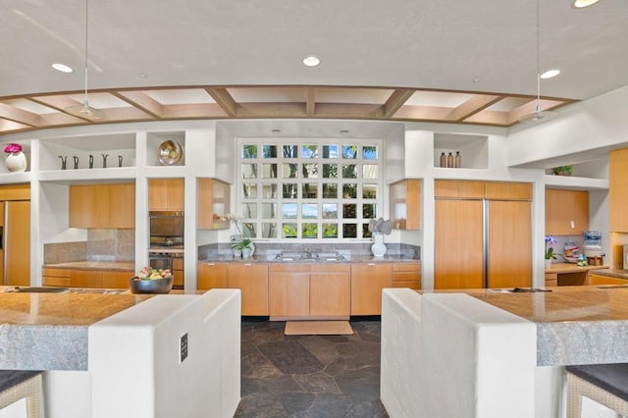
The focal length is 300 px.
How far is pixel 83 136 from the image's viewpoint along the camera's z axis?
441 cm

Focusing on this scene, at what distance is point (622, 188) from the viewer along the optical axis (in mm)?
3234

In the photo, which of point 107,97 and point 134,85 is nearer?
point 134,85

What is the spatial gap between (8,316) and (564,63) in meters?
4.00

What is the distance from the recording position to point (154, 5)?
6.26ft

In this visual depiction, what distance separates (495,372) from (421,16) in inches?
82.0

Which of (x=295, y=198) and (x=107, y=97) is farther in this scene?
(x=295, y=198)

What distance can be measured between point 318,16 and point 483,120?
3.06 meters

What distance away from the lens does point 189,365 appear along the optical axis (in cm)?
135

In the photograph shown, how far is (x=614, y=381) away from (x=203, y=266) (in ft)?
13.3

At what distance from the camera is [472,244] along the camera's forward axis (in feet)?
14.0

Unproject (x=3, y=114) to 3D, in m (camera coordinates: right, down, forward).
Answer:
(-3.96, -1.21, 3.84)

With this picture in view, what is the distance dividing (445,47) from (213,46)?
183 cm

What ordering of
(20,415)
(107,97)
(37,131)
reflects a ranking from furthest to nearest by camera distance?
(37,131) > (107,97) > (20,415)

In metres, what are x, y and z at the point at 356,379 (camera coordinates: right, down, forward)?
(0.39, 1.55, 2.74)

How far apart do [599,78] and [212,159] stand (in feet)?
14.1

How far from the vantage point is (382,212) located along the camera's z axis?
16.4 ft

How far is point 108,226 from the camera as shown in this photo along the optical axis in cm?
464

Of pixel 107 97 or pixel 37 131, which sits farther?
pixel 37 131

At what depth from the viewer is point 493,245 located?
14.2 ft

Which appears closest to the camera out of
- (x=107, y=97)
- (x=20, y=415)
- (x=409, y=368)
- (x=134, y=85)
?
(x=20, y=415)

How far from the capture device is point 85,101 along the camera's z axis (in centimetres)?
229

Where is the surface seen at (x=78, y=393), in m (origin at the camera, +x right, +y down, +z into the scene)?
(-1.01, 0.79, 1.29)
